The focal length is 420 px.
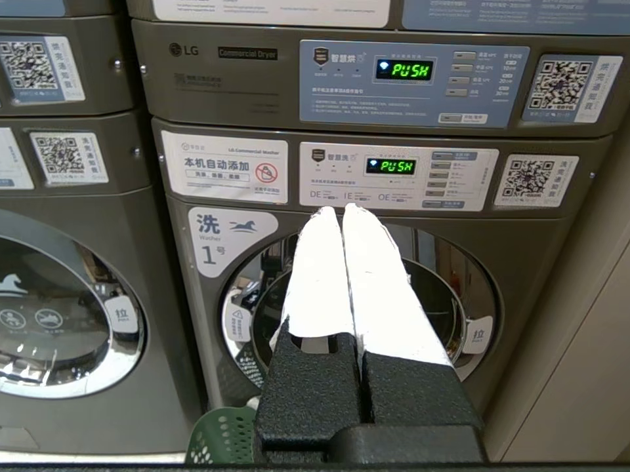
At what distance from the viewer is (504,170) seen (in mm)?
626

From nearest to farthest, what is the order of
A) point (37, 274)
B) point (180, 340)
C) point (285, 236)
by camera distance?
point (285, 236)
point (37, 274)
point (180, 340)

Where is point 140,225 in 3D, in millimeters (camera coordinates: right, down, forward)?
(-309, -18, 750)

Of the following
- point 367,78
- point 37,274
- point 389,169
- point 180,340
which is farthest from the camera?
point 180,340

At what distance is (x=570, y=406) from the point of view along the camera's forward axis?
95.2 cm

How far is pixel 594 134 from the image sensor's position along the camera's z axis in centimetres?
60.0

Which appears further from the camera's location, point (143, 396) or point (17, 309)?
point (143, 396)

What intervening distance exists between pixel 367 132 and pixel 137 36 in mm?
331

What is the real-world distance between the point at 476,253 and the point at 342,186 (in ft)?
0.87

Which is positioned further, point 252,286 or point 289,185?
point 252,286

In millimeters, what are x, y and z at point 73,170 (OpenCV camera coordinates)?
(-384, -104, 669)

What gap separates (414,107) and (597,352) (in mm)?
645

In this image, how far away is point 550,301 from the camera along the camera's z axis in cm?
85.2

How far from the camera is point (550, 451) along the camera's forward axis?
1052 millimetres

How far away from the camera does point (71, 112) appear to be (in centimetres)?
61.4

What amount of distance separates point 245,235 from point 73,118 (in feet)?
1.01

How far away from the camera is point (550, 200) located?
66.4 centimetres

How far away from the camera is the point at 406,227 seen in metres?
0.69

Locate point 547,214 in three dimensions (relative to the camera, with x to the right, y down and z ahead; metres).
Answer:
(0.367, -0.034, 0.681)

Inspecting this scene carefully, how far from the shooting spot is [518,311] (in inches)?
32.43

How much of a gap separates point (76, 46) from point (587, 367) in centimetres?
106.3

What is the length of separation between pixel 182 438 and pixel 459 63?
1.12 m

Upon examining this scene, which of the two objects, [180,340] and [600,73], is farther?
[180,340]
